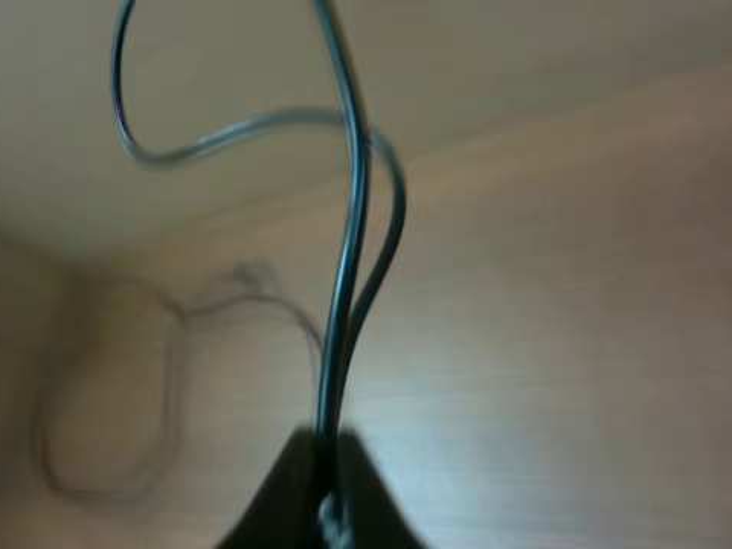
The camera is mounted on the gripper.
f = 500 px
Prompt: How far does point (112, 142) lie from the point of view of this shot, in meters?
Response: approx. 0.404 m

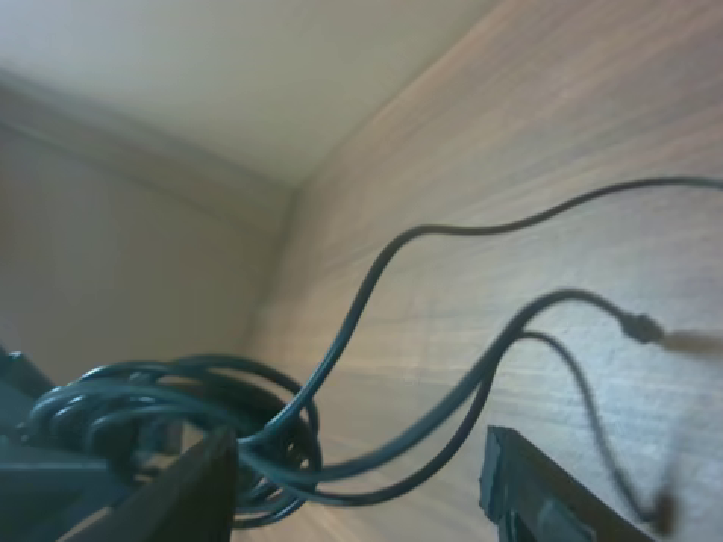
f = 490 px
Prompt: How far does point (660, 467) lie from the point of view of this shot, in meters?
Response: approx. 0.209 m

